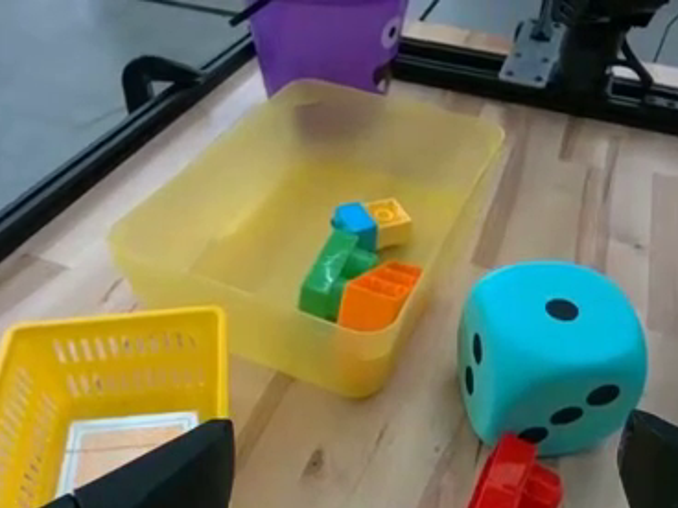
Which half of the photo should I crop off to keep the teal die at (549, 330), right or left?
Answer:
left
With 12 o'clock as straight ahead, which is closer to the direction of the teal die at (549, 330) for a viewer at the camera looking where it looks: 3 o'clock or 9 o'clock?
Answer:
3 o'clock
